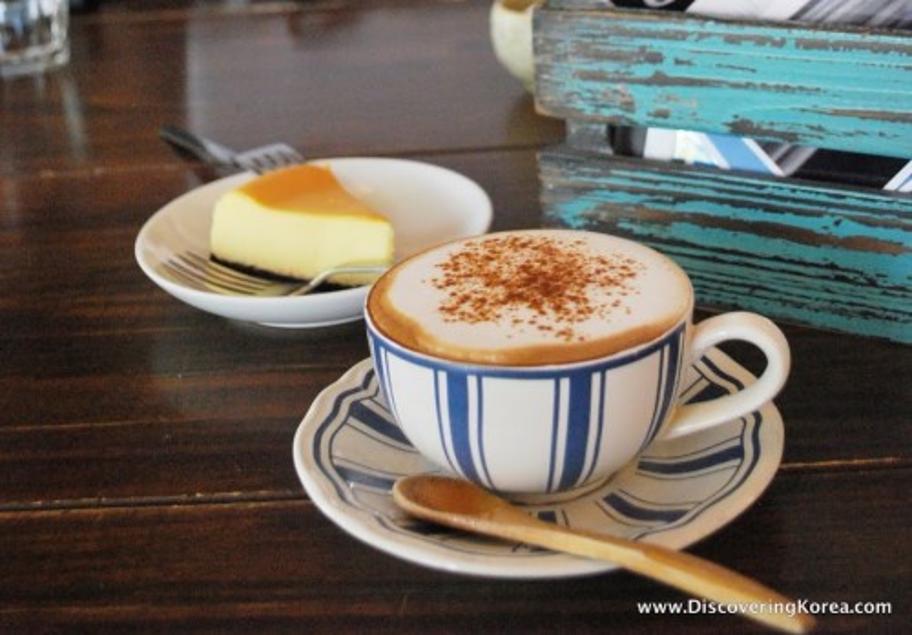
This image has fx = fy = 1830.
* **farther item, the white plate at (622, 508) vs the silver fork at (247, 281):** the silver fork
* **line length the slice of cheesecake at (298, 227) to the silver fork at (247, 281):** 3.1 cm
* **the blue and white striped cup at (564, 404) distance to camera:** 53.9 cm
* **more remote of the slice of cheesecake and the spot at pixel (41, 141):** the spot at pixel (41, 141)
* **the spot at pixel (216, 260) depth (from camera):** 77.6 cm
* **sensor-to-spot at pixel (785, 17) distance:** 66.5 cm
